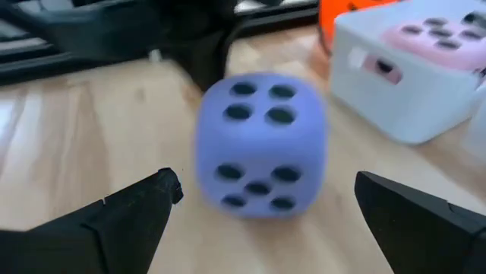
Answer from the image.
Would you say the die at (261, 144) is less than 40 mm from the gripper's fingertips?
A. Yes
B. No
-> A
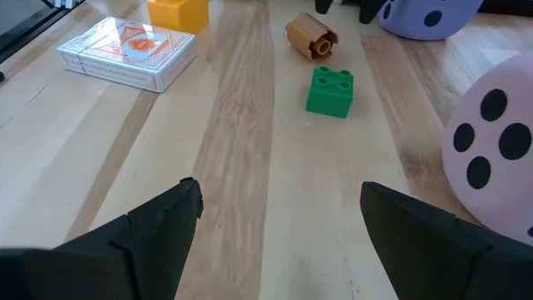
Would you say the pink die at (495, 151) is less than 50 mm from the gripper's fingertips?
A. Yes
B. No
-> B
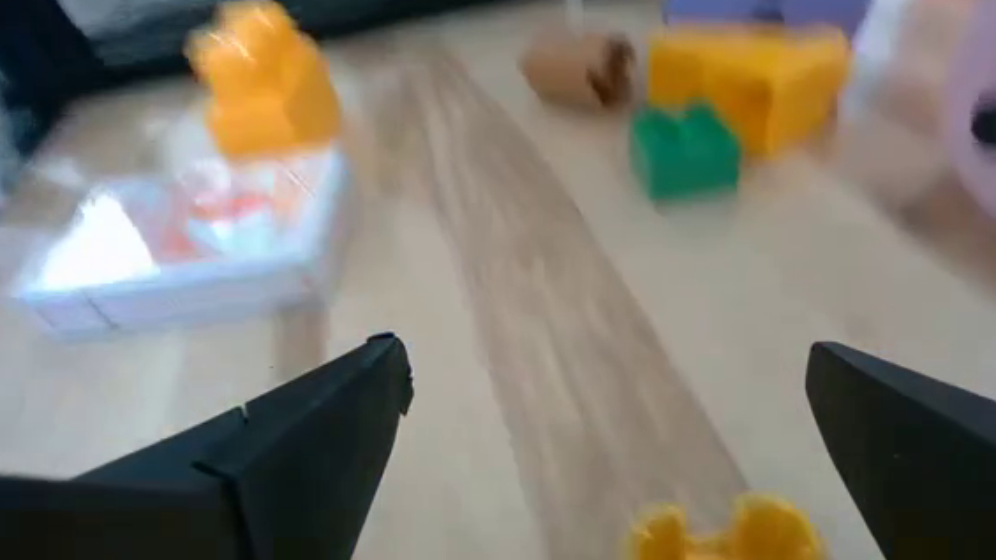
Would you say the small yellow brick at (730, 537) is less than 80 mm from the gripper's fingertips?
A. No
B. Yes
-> B
